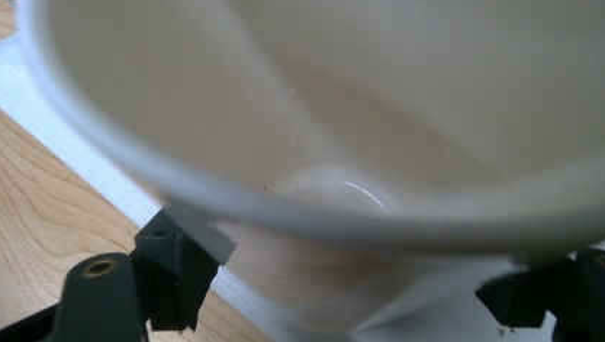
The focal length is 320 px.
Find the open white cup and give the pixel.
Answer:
(346,141)

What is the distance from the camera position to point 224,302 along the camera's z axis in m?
0.126

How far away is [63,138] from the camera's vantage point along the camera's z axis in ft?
0.490

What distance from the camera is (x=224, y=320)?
0.122 m

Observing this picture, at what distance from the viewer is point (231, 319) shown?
0.403 feet

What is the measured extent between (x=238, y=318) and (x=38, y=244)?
0.311 feet

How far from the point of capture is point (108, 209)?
0.146 m

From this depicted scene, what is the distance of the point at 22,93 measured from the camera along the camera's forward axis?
0.165 meters

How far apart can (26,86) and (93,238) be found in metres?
0.098

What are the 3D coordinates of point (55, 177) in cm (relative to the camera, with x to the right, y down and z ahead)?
(-12.1, 0.3, 15.4)

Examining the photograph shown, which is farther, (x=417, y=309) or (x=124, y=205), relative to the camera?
(x=124, y=205)

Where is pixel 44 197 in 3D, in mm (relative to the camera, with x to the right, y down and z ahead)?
(-122, 13, 149)

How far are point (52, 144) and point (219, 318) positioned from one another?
11.3 centimetres

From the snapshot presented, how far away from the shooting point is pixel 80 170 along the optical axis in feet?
0.469

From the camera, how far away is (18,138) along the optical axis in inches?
6.49
